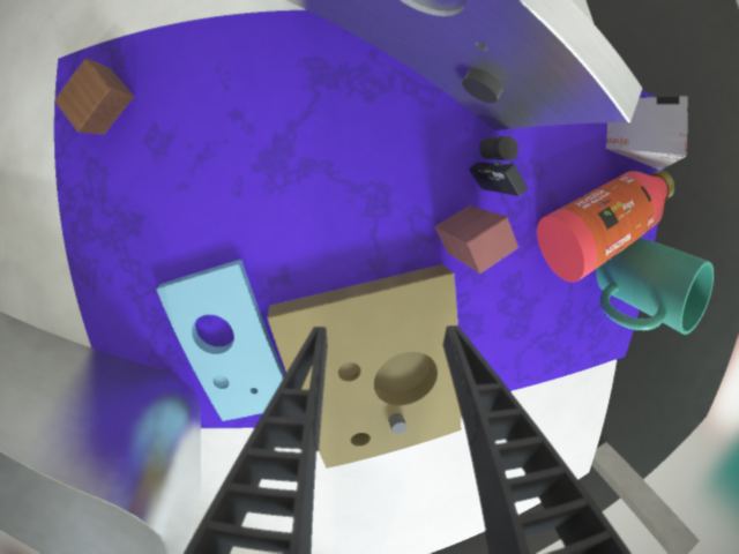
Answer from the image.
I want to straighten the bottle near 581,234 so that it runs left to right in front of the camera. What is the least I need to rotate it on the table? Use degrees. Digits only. 24
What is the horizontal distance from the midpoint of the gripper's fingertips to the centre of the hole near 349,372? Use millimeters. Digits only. 88
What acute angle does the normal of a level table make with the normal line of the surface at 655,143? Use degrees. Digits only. 90
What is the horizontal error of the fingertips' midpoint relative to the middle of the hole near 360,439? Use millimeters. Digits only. 164
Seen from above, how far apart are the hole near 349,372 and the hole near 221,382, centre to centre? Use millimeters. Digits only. 102
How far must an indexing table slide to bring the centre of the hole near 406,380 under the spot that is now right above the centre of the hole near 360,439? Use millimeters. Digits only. 72
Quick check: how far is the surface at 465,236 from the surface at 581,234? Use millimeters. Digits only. 96
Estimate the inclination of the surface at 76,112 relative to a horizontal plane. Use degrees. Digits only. 0
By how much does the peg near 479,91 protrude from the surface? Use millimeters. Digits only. 8
